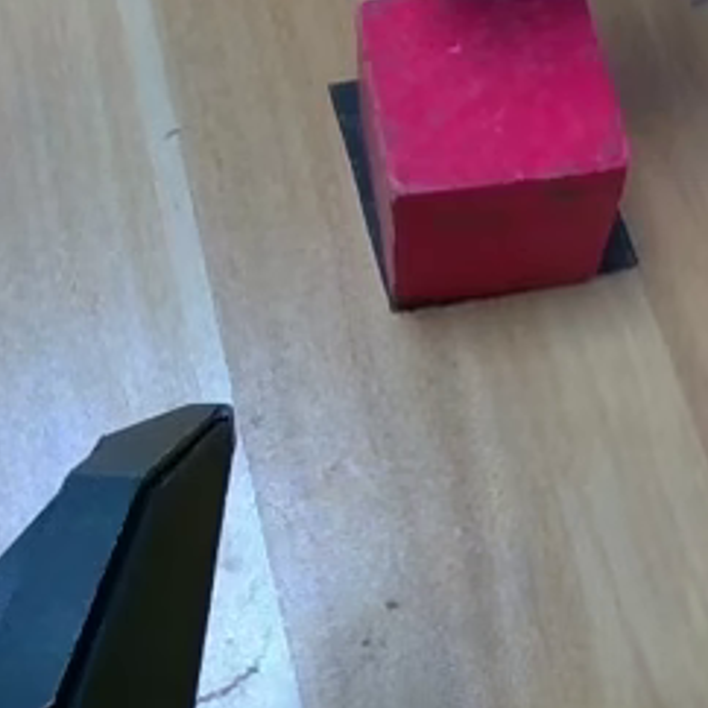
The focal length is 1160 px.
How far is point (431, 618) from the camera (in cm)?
19.5
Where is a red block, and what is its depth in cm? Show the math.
Position in the image: (495, 144)
Opposite edges: (371, 155), (617, 120)
Size in the image = √((617 − 371)² + (155 − 120)²) = 248 px
Physical size ≈ 4.1 cm
Depth = focal length × physical size / size in the image = 1160 × 4.1 / 248 = 19.2 cm
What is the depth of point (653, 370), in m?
0.215
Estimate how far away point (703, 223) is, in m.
0.228
